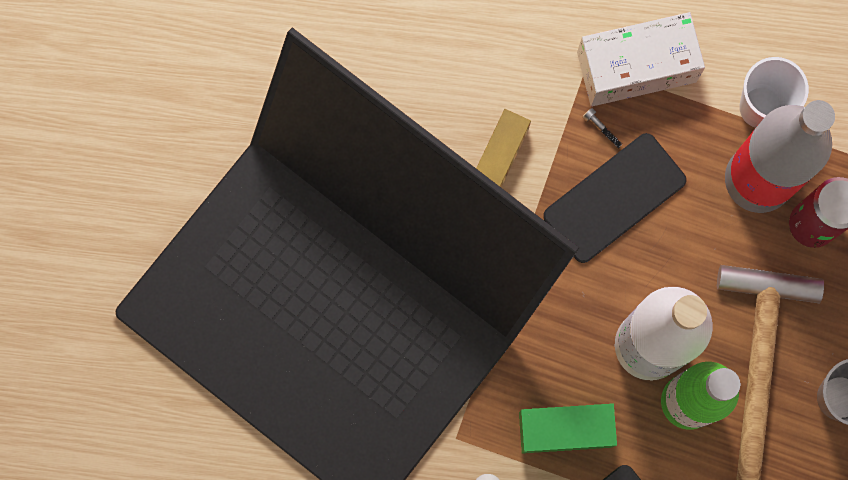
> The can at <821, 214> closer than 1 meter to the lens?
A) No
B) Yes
A) No
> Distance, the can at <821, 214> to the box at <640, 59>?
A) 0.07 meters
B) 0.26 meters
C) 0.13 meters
B) 0.26 meters
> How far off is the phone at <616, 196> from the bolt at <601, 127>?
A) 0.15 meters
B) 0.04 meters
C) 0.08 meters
C) 0.08 meters
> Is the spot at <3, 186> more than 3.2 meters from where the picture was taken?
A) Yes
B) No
B) No
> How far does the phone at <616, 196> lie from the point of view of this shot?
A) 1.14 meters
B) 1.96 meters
B) 1.96 meters
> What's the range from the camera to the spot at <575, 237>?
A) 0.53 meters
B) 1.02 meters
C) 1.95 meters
C) 1.95 meters
